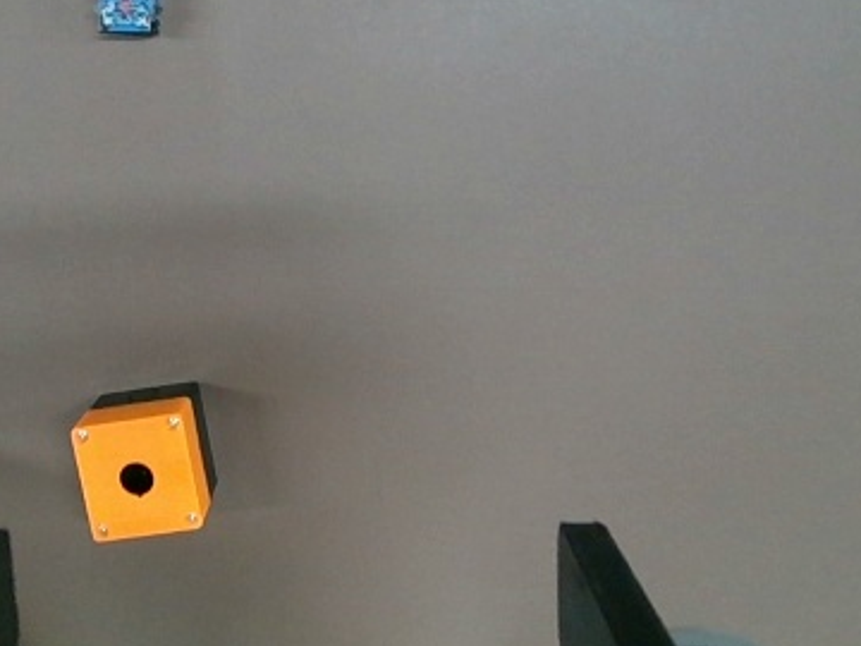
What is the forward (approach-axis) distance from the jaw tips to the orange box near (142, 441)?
approx. 0.404 meters

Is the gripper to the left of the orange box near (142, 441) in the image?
no

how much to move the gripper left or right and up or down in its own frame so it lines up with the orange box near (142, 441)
left by 0.114 meters, down by 0.136 meters

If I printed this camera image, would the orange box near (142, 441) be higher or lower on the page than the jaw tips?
higher

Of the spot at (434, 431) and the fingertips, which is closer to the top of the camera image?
the spot at (434, 431)

